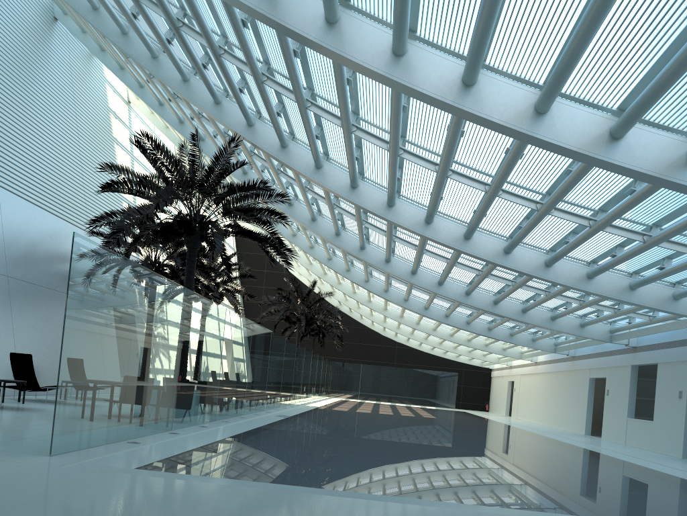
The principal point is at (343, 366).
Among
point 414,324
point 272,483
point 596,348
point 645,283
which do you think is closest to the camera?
point 272,483

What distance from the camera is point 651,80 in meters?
6.47

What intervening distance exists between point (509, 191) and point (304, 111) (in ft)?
13.2

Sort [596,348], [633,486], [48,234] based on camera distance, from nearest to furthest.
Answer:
[633,486] → [48,234] → [596,348]

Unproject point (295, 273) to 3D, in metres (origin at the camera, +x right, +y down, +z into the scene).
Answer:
(-3.64, -7.06, 44.36)

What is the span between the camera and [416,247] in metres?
16.5

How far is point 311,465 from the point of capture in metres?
8.31

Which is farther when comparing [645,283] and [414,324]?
[414,324]

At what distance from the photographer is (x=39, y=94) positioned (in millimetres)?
18932

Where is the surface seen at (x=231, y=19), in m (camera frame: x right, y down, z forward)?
(-1.70, -5.28, 8.89)

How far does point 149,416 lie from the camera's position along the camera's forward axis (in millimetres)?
9645

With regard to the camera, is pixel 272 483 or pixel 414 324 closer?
pixel 272 483

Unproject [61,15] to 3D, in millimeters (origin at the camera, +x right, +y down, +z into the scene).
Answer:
(-9915, -12325, 20556)

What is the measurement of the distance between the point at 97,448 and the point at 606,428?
1817cm

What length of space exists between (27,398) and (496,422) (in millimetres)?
19764

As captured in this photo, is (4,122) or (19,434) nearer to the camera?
(19,434)

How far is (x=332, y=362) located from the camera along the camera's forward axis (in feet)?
142

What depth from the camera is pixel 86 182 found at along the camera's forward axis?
21.4 meters

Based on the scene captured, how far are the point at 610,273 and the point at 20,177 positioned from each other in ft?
53.9

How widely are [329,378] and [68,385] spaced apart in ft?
114

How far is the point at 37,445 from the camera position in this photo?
7.53 metres

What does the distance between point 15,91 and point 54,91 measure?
2613 mm

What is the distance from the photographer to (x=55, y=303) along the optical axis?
59.8 ft
